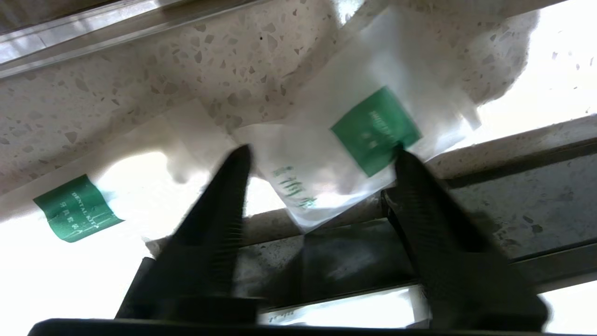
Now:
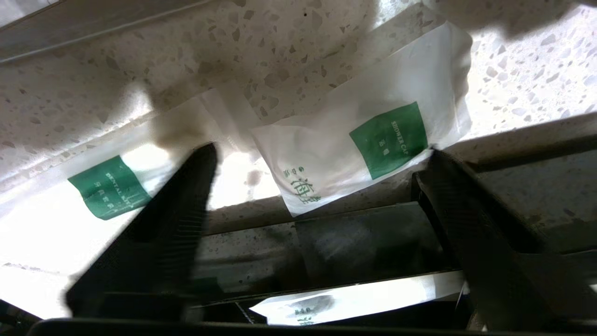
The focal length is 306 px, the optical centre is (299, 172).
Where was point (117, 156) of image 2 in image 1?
[84, 174]
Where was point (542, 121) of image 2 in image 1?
[498, 136]
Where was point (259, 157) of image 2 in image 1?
hidden
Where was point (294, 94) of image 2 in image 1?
[256, 113]
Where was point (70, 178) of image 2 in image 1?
[35, 199]
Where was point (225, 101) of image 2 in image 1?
[189, 119]
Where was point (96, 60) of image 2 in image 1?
[66, 82]
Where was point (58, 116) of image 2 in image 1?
[27, 137]
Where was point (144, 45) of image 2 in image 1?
[112, 68]
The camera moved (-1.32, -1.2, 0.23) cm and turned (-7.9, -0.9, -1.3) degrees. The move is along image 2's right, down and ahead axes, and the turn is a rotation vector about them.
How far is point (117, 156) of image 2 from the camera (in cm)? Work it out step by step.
Match in image 1: (84, 174)
Lens distortion: small
With the camera's turn undone = (84, 174) rotated by (7.9, 0.9, 1.3) degrees = (90, 127)
Parallax in y = 127 − 156 = -29 px
Pixels from centre = 127 − 172 = -45 px
Depth = (focal length × move down − pixels from centre × move ahead) ÷ parallax = (306 × (-1.2) − (-45) × 0.23) ÷ (-29) = (-367.2 − (-10.35)) ÷ (-29) = -356.85 ÷ (-29) = 12.3 cm
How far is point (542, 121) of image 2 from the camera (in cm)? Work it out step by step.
Match in image 1: (498, 136)
Lens distortion: small
With the camera's turn undone = (498, 136) rotated by (7.9, 0.9, 1.3) degrees = (511, 96)
Parallax in x = 511 − 542 = -31 px
Pixels from centre = 511 − 299 = 212 px
Depth = (focal length × move right − pixels from centre × move ahead) ÷ parallax = (306 × (-1.32) − 212 × 0.23) ÷ (-31) = (-403.92 − 48.76) ÷ (-31) = -452.68 ÷ (-31) = 14.6 cm
